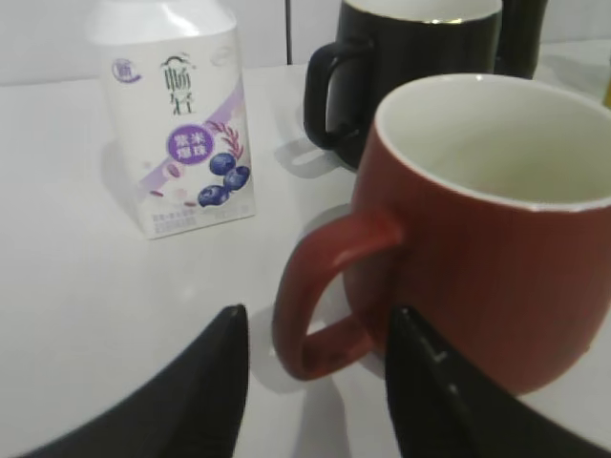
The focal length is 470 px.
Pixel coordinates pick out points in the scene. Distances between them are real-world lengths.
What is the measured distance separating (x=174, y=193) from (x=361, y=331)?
0.10 m

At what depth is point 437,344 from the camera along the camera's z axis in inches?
3.75

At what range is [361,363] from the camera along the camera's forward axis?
171 mm

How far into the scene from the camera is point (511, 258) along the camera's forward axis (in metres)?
0.12

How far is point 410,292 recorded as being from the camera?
0.14 m

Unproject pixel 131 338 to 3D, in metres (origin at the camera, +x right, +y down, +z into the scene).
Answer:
(-0.066, 0.048, 0.179)

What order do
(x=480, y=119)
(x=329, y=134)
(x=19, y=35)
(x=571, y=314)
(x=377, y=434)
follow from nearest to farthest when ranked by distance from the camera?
(x=571, y=314), (x=377, y=434), (x=480, y=119), (x=329, y=134), (x=19, y=35)

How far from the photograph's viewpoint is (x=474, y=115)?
7.04 inches

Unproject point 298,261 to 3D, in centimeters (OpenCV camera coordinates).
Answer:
(-0.2, 1.4, 12.9)

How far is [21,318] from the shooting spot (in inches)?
7.34

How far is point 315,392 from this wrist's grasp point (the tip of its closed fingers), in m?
0.05

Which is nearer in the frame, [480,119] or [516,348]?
[516,348]

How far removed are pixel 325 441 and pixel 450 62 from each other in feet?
0.56

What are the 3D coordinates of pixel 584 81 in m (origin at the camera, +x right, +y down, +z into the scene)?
(0.217, -0.102, 0.368)

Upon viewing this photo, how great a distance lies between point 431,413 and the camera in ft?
0.27

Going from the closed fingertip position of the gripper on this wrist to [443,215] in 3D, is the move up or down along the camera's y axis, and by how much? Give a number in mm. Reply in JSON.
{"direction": "up", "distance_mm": 35}

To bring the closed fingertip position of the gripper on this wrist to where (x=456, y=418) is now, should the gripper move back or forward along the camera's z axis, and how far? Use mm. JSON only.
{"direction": "back", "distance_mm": 49}

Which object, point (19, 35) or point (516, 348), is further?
point (19, 35)

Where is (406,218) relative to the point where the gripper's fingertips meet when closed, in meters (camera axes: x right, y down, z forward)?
(0.025, -0.034, 0.009)

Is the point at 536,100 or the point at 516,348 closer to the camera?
the point at 516,348

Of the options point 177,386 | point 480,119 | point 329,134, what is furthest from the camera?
point 329,134

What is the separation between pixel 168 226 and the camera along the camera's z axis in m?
0.22

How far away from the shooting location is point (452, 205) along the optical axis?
0.12m

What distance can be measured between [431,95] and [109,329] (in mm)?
149

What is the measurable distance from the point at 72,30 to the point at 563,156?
0.33 m

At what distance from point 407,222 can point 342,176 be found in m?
0.14

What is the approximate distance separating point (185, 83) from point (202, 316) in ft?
0.30
